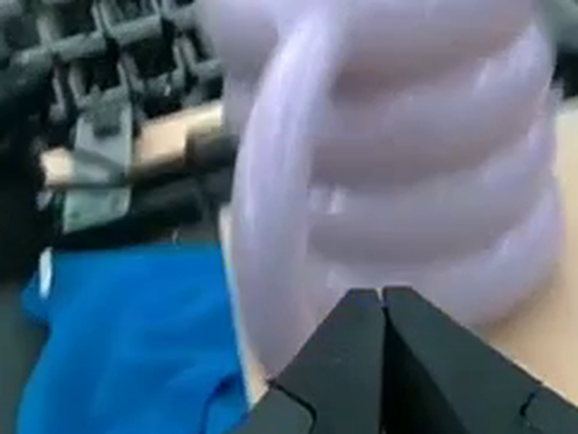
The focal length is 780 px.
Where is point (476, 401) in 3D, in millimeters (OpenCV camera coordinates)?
(17, 16, 69)

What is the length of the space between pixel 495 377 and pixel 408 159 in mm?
101

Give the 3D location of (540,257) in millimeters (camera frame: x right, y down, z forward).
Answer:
(65, 10, 199)

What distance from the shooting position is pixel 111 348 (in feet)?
1.441

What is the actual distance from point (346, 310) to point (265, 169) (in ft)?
0.169

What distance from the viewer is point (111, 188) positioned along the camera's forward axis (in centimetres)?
58.0

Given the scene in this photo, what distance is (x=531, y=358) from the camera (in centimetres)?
19.5

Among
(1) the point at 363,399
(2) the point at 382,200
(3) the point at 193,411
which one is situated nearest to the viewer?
(1) the point at 363,399

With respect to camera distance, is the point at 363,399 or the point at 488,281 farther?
the point at 488,281

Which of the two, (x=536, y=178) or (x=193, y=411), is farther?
(x=193, y=411)

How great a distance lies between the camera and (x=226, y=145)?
1.998ft

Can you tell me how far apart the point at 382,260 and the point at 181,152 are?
455 mm

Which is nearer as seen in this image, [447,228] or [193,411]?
[447,228]

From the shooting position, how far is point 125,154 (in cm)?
63.2

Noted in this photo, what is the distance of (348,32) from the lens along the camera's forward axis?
0.153m

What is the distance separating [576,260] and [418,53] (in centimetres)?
9.5

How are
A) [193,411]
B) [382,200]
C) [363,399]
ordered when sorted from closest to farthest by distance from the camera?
[363,399]
[382,200]
[193,411]

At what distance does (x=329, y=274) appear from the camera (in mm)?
182

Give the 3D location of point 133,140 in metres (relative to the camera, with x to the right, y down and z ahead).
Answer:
(-0.134, -0.067, 0.664)

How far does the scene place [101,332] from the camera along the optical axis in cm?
45.4

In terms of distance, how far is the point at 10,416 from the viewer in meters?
0.441

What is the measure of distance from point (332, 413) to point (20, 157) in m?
0.510

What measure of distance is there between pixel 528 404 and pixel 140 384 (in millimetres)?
365
